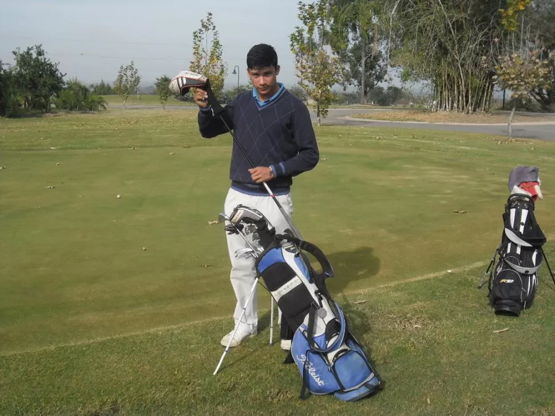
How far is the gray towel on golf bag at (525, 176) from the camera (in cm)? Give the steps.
Edges: (508, 180), (539, 171)
Actual size: about 27.5 cm
Size in the image = sqrt((539 - 508)^2 + (180 - 171)^2) = 32 px
Focal length: about 590 px
Distance = focal length * actual size / size in the image = 590 * 27.5 / 32 = 507.0 cm
